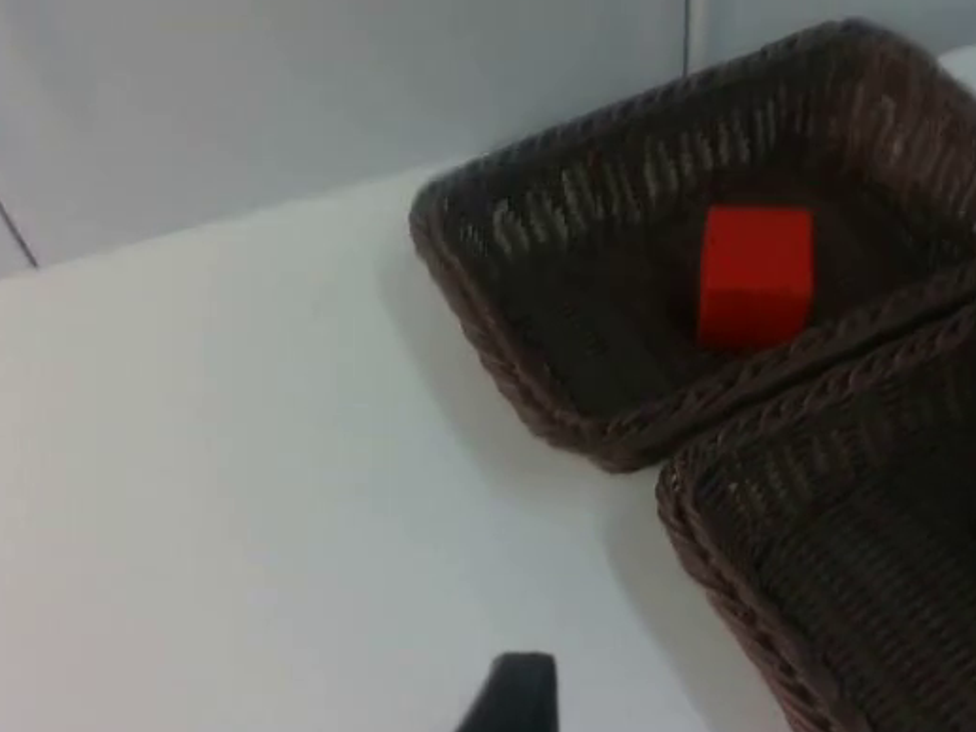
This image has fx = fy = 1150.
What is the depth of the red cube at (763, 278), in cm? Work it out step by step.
True span ≈ 5.1 cm
Opposite edges: (700, 276), (811, 280)
Span in the image = √((811 - 700)² + (280 - 276)²) = 111 px
Distance from the camera = focal length × true span / span in the image = 1150 × 5.1 / 111 = 52.8 cm
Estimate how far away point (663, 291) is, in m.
0.607
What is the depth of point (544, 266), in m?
0.620
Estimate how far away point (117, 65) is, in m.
0.586
